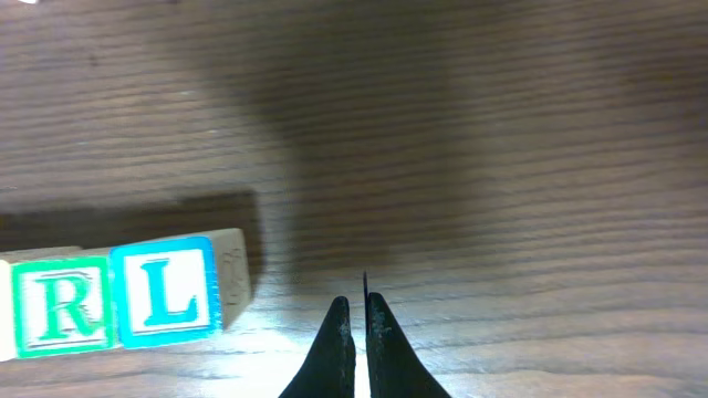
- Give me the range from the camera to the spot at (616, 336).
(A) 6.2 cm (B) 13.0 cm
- B
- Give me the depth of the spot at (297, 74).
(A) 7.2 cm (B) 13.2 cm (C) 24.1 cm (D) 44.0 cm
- B
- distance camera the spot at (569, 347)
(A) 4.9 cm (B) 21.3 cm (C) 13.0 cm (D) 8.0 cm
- C
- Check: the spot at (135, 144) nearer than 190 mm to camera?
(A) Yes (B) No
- A
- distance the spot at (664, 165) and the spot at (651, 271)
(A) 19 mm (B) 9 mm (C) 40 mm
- C
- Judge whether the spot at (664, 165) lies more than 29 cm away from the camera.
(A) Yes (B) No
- B
